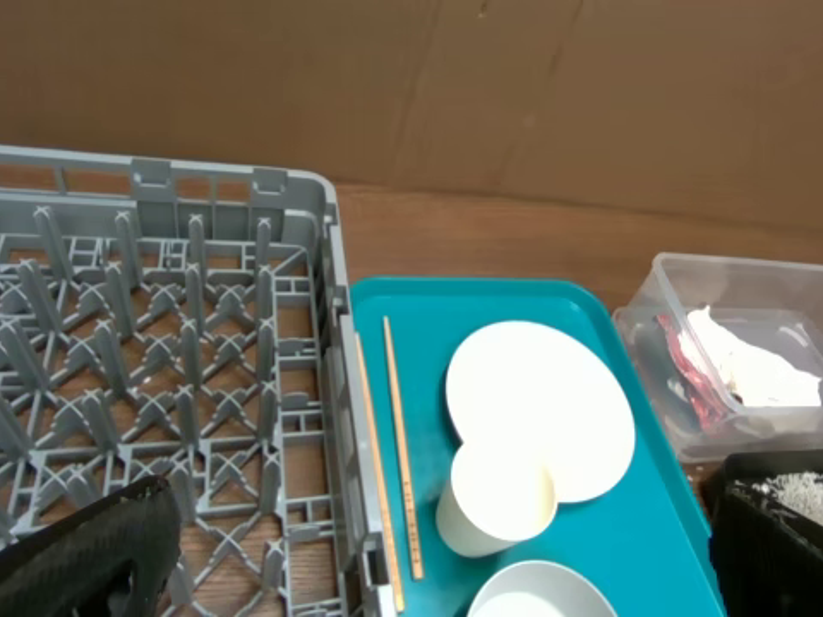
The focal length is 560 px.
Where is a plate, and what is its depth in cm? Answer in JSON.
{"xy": [535, 393], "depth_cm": 54.2}
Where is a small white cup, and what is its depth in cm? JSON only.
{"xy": [498, 504], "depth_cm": 37.0}
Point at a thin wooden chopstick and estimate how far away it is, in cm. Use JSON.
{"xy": [390, 353], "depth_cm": 51.9}
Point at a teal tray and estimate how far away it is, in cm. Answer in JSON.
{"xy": [626, 539], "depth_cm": 47.6}
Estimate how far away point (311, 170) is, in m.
0.640
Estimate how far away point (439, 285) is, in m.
0.582
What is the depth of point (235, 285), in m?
0.514
